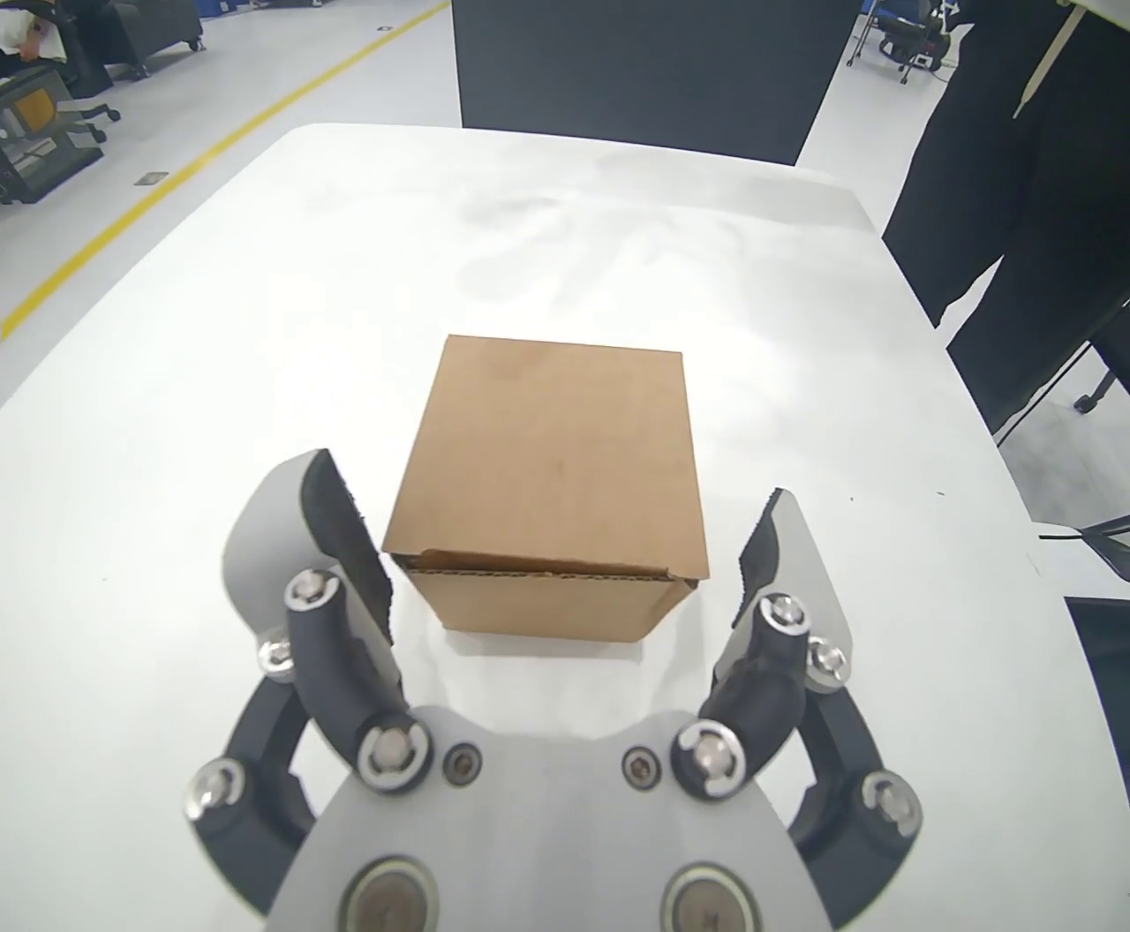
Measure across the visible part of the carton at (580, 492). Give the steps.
True size ≈ 8.2 cm
Endpoints: (402, 479), (700, 501)
Size in pixels = √((700 - 402)² + (501 - 479)²) = 299 px
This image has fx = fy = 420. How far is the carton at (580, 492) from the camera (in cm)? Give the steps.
Distance from the camera = focal length × true size / size in pixels = 420 × 8.2 / 299 = 11.5 cm
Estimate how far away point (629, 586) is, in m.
0.11
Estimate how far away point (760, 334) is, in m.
0.28
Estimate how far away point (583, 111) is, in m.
0.84
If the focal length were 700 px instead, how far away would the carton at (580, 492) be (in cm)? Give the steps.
Distance from the camera = focal length × true size / size in pixels = 700 × 8.2 / 299 = 19.2 cm
